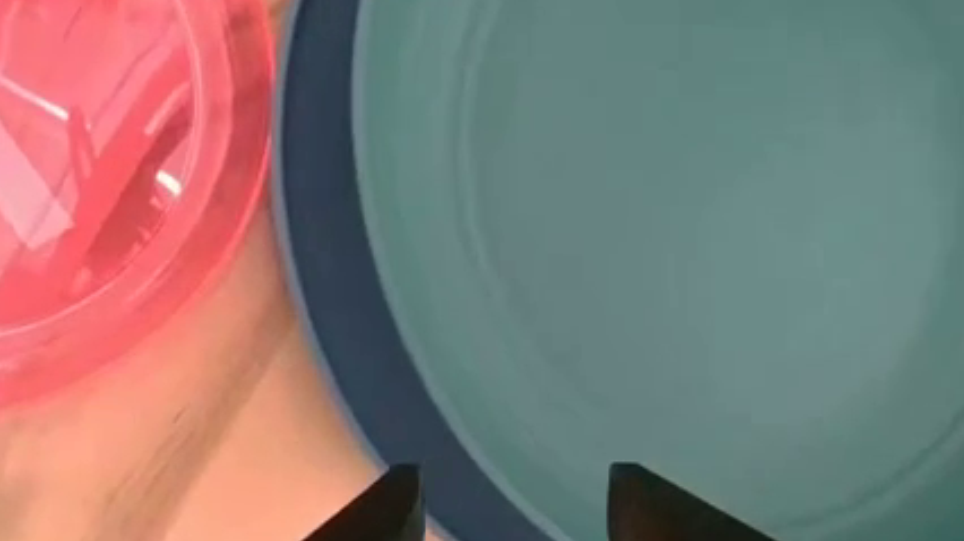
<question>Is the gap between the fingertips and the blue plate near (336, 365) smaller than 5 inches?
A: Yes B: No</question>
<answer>A</answer>
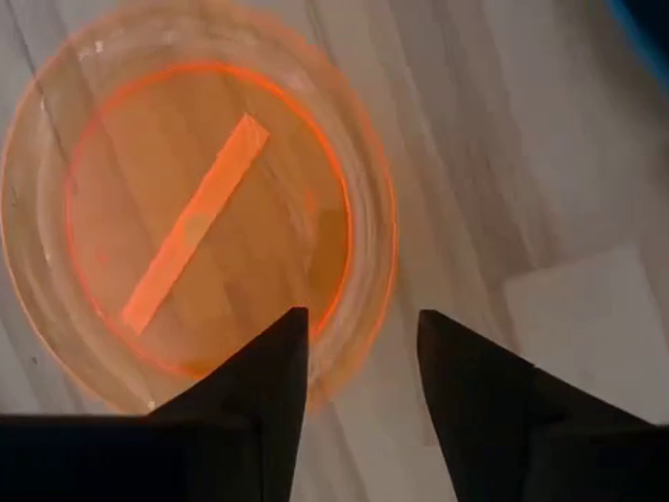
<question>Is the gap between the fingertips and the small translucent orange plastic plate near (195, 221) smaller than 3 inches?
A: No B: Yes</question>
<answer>A</answer>
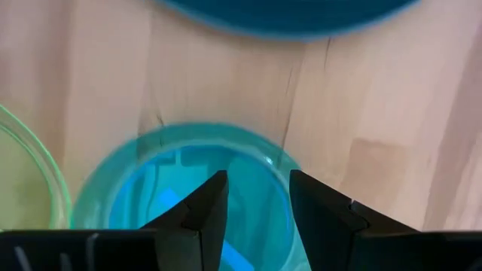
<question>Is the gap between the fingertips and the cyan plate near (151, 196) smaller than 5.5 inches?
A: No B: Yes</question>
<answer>B</answer>
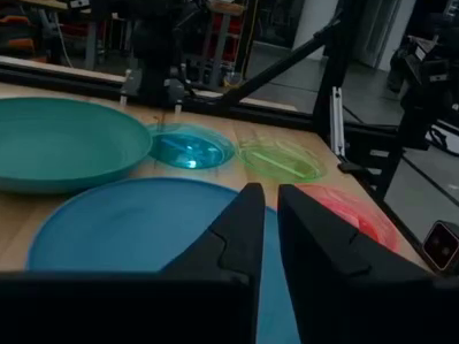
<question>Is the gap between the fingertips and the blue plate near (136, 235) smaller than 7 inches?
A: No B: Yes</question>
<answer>A</answer>
